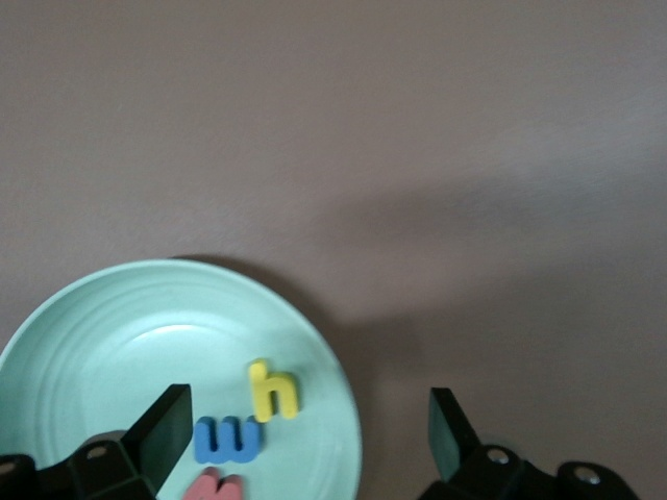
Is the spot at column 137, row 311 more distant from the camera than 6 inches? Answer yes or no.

Yes

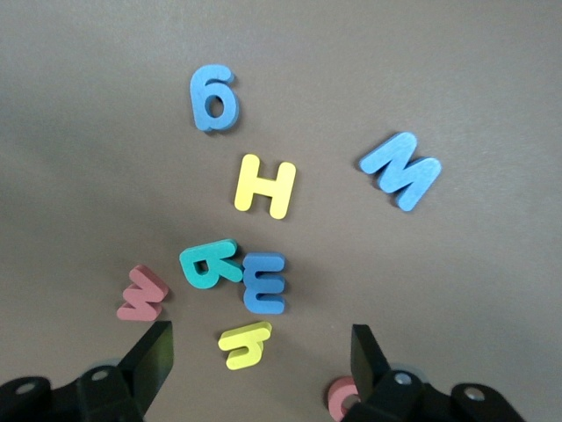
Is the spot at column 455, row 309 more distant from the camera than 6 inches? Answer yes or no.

Yes

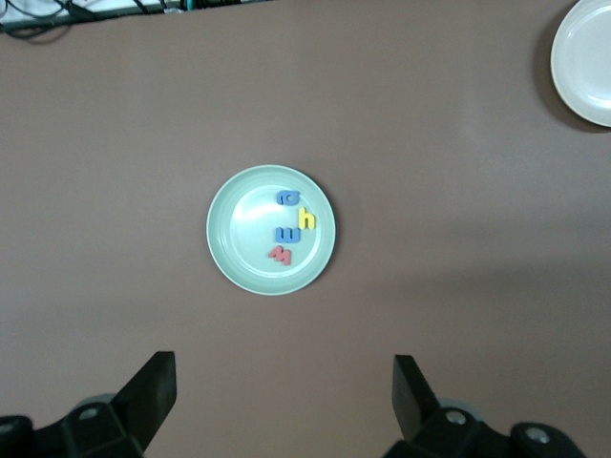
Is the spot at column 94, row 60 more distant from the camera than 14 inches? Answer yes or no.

Yes

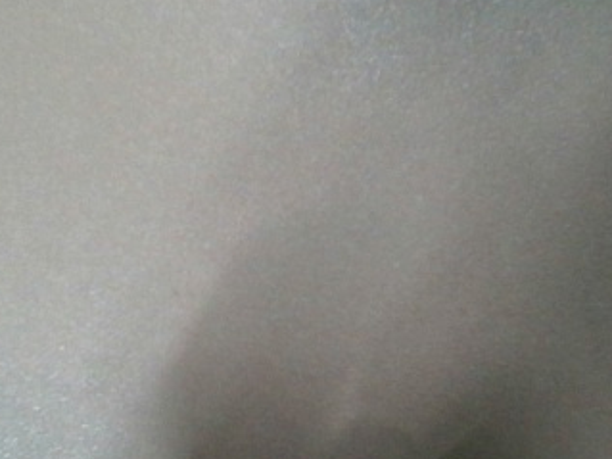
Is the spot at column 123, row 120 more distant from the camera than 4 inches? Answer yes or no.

Yes

